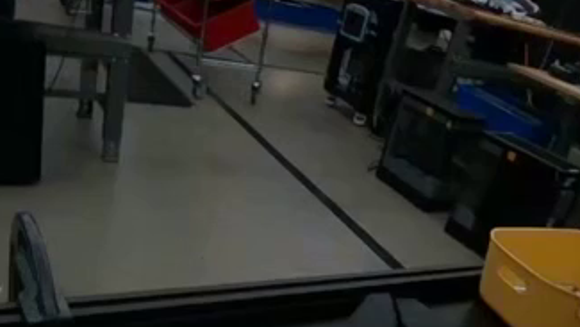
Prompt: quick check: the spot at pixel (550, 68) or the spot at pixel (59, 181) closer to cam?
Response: the spot at pixel (59, 181)

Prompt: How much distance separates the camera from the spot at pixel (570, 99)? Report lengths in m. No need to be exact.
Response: 2.8 m

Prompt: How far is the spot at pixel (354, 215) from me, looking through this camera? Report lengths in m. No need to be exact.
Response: 2.6 m

